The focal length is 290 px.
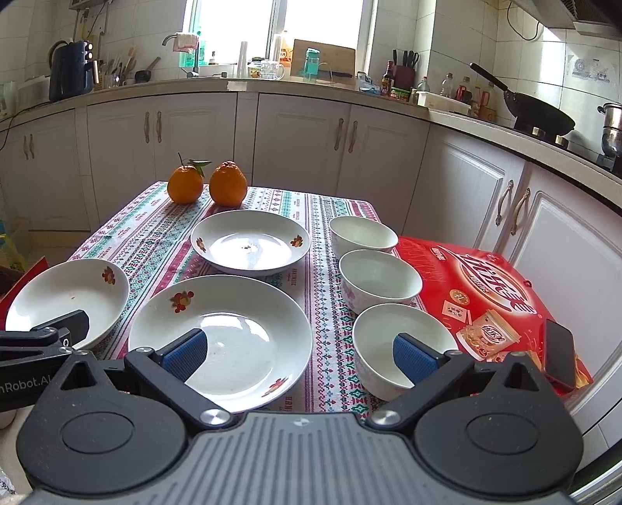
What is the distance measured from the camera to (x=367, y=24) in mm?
1261

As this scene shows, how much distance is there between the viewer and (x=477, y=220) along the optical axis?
0.820 m

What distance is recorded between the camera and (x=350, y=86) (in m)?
1.365

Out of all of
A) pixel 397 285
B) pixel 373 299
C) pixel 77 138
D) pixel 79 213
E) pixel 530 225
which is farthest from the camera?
pixel 79 213

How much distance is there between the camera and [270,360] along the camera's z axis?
11.00 inches

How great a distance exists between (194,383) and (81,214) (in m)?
1.524

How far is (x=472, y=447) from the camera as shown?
42mm

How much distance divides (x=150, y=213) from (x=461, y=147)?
1.029 m

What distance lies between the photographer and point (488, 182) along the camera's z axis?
754mm

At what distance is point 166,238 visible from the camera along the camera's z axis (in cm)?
45.8

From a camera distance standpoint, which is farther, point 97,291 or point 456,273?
point 456,273

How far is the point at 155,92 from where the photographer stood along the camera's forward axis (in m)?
0.940

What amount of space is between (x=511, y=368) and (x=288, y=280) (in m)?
0.350

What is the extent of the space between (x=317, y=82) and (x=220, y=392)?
1.535 meters

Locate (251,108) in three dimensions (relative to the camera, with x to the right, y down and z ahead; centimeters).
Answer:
(-20.5, -65.1, 105.3)

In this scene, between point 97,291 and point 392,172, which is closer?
point 97,291

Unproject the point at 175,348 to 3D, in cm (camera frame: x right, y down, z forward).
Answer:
(-5.0, 3.2, 10.4)
